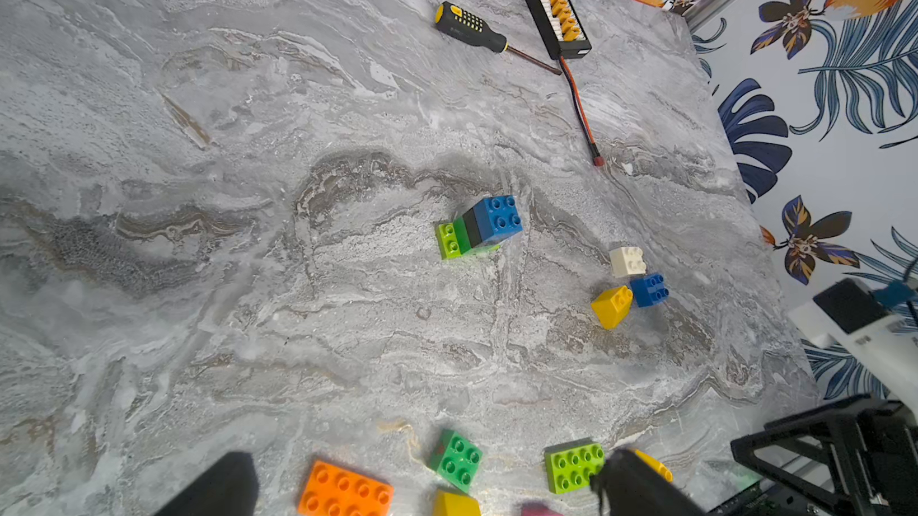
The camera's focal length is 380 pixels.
**With the origin at the lime-green brick at (576, 463) and x increasing to the right in the image, is the lego at (348, 500)'s x coordinate negative or positive?**
negative

**Would shifting the gripper slightly rightward, as seen by the camera, bring it nearer to the blue brick at (497, 218)?**
yes

**Going to the lego at (348, 500) after the blue brick at (497, 218), would the gripper head left or right?**
left

**From the camera's perspective, if the gripper moves sideways to knock the lime-green brick at (576, 463) aside, is the gripper side closest to the lime-green brick at (576, 463) its right or left?**
right

